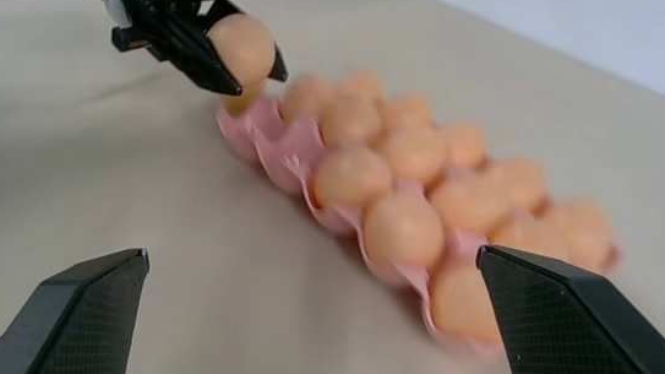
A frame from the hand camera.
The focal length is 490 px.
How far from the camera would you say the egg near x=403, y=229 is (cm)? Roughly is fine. Around 24 cm
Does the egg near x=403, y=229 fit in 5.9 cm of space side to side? Yes
